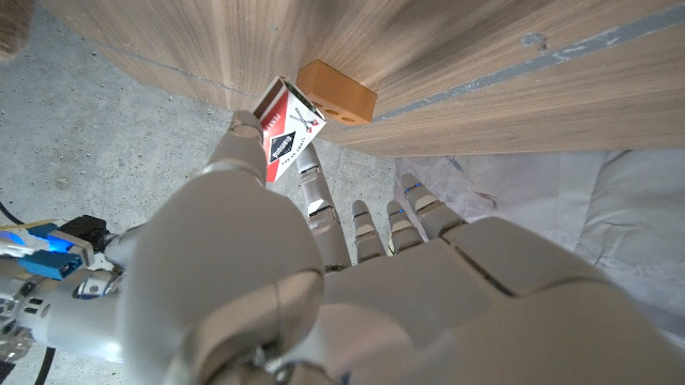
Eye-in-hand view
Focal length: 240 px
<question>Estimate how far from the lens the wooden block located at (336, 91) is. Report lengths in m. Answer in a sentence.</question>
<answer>The distance from the camera to the wooden block located at (336, 91) is 0.294m.</answer>
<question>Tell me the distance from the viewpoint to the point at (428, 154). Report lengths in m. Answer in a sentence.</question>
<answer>The point at (428, 154) appears at a camera distance of 0.618m.</answer>
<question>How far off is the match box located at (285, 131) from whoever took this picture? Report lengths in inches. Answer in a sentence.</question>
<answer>From where the picture was taken, the match box located at (285, 131) is about 5.1in away.</answer>
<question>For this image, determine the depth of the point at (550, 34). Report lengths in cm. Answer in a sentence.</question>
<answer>The camera sees the point at (550, 34) at a depth of 16.7cm.</answer>
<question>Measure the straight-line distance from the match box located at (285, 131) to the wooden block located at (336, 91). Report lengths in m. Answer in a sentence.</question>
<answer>The segment joining the match box located at (285, 131) and the wooden block located at (336, 91) has a length of 0.188m.</answer>
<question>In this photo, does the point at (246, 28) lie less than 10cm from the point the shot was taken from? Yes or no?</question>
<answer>No</answer>
